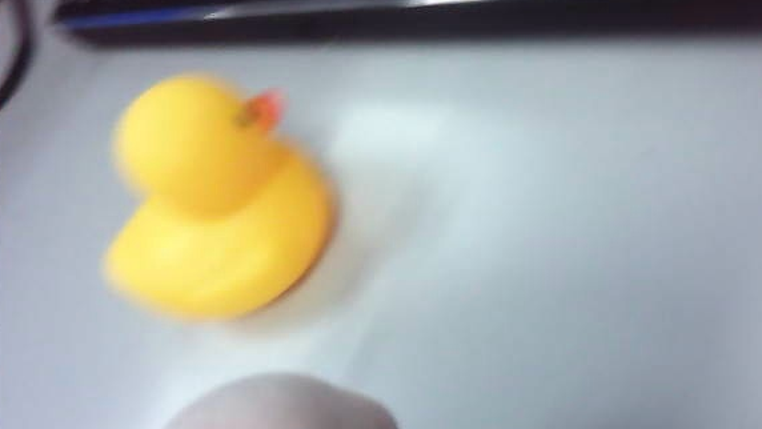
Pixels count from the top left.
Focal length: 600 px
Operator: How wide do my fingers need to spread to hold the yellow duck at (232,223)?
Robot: 3.8 cm
